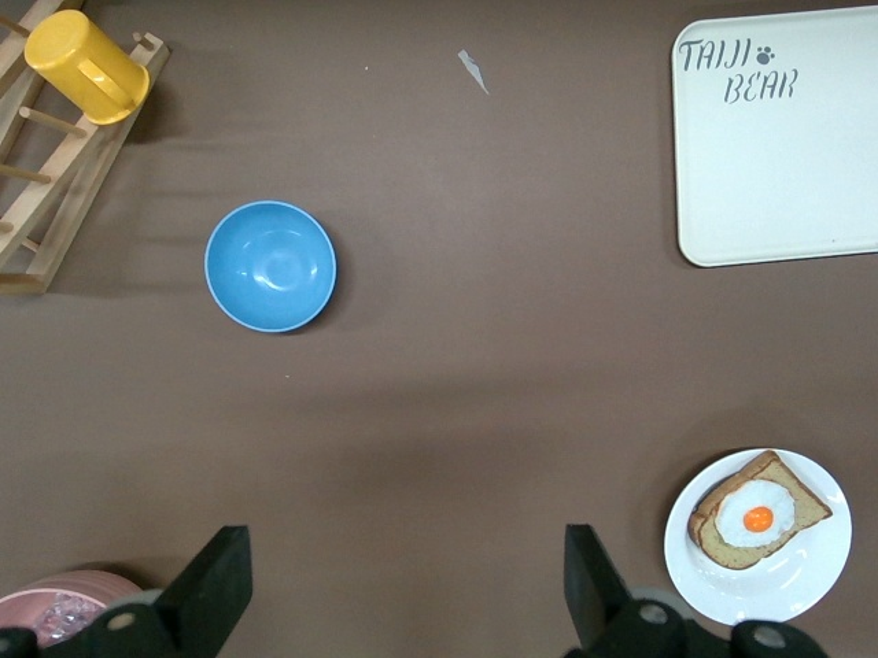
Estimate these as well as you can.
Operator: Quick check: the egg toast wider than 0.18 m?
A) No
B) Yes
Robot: A
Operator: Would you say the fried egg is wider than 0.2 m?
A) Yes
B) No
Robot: B
